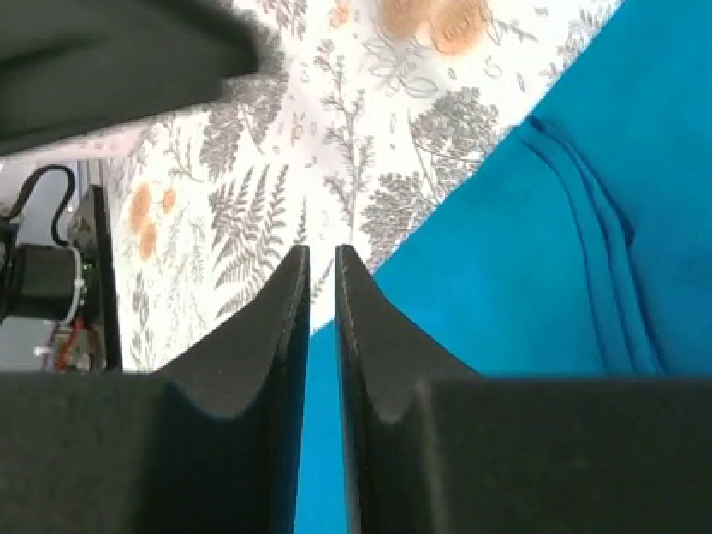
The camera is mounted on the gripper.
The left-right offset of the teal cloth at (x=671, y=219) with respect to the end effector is 10 cm to the right.
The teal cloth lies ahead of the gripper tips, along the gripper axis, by 3 cm.
